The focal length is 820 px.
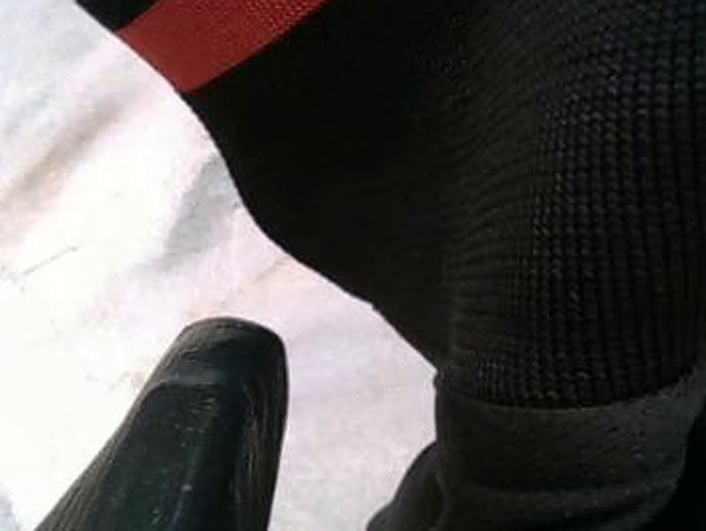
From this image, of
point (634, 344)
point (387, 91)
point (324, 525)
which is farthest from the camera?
point (324, 525)

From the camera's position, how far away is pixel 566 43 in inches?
2.58

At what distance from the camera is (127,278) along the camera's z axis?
37.47 inches

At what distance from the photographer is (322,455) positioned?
2.725 feet

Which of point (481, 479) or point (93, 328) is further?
point (93, 328)

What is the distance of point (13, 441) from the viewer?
861 mm

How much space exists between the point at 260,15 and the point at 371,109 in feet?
0.054

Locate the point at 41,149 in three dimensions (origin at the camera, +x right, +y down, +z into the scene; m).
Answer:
(-0.396, -0.147, 1.053)

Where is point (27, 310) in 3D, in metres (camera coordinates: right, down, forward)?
(-0.371, 0.052, 0.938)

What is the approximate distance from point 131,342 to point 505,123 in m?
0.883

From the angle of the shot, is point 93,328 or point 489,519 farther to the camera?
point 93,328

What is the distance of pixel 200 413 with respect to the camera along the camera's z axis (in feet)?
0.237

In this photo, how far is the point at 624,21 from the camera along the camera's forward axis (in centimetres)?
6.1

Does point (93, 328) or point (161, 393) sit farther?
point (93, 328)

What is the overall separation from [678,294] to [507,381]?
1.5 centimetres

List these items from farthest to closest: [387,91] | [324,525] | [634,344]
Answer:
[324,525] > [387,91] > [634,344]

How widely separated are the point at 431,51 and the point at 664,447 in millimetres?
46

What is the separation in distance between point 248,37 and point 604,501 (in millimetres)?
66

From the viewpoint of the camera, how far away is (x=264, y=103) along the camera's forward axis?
10.7 centimetres

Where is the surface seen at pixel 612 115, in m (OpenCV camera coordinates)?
(0.020, -0.011, 0.061)

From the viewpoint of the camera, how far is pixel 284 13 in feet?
0.306

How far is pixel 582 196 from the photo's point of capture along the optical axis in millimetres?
62

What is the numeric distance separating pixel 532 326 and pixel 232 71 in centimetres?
5.7
